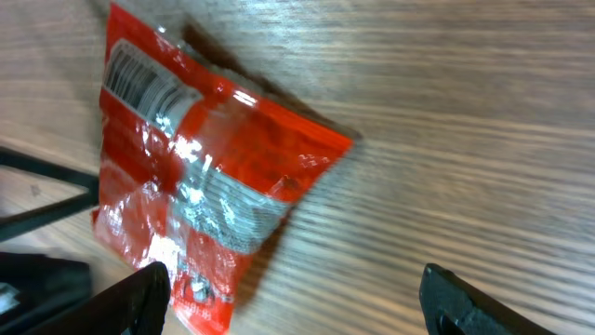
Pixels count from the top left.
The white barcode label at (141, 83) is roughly 2.2 centimetres across.
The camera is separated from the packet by 11.5 centimetres.
